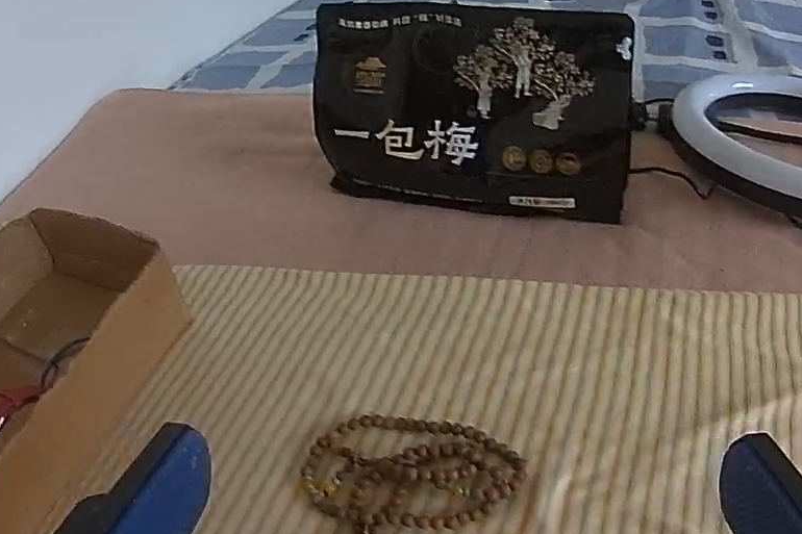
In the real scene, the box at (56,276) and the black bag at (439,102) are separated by thirty-three centimetres, point to point.
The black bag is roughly fifteen centimetres across.
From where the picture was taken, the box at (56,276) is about forty-four centimetres away.
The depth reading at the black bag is forty-five centimetres.
